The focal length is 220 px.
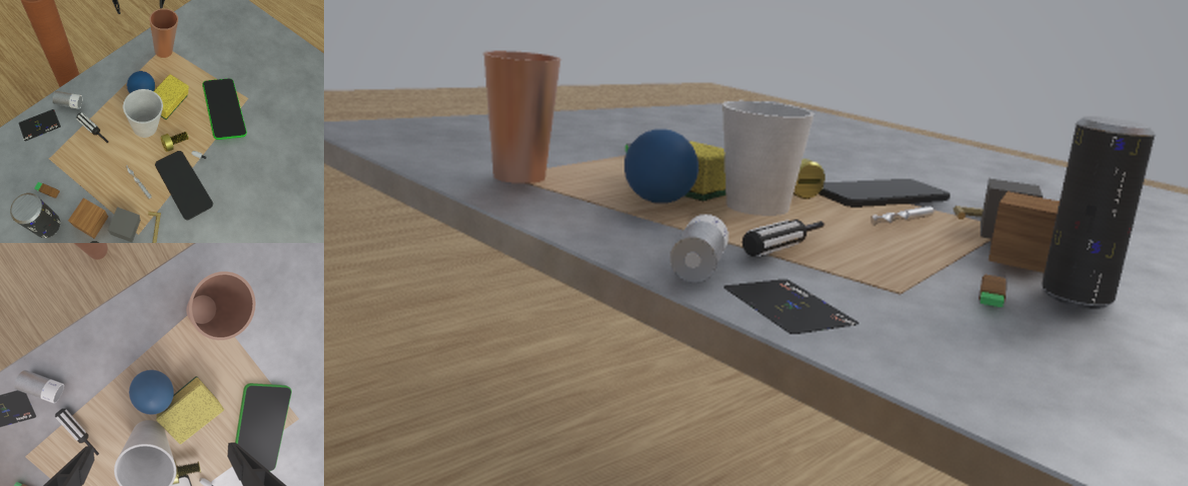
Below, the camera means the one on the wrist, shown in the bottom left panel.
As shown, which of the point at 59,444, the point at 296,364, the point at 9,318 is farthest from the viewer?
the point at 9,318

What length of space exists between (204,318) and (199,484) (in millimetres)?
300

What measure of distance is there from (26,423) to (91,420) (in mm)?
113

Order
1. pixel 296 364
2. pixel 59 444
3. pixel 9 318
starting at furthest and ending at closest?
pixel 9 318, pixel 59 444, pixel 296 364

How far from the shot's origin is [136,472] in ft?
1.093

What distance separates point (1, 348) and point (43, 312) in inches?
10.42

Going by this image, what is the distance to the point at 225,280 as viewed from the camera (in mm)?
240

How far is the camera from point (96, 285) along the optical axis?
3.092 feet

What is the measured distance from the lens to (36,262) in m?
0.922

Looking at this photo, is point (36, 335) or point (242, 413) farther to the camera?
point (36, 335)

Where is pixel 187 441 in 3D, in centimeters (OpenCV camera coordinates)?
(4.5, 13.6, 38.5)

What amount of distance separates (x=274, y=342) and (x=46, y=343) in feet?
1.183

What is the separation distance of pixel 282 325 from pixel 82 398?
343mm

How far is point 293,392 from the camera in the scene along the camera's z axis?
36.8 cm

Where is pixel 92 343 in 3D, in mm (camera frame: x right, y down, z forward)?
(-110, -33, 348)

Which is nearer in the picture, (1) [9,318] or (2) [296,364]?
(2) [296,364]

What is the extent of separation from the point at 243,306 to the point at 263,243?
14.4 centimetres

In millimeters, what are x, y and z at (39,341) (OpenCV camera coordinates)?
(-550, -105, 992)

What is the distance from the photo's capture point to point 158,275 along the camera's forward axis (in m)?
0.327

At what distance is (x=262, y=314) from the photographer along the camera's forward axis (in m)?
0.340

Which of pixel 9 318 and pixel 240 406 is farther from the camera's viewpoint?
pixel 9 318

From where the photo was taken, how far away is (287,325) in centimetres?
34.4

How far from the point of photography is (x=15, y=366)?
35.5 centimetres
